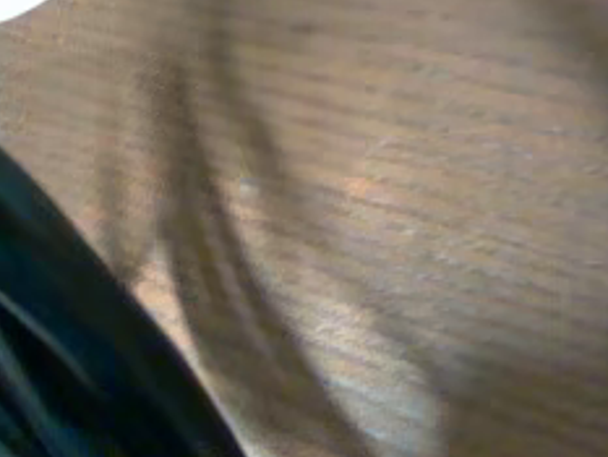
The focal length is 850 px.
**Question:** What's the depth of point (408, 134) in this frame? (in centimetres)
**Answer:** approximately 16.9 centimeters

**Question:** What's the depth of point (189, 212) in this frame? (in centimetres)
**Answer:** approximately 17.8 centimeters

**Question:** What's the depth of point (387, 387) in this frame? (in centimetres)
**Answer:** approximately 15.5 centimeters

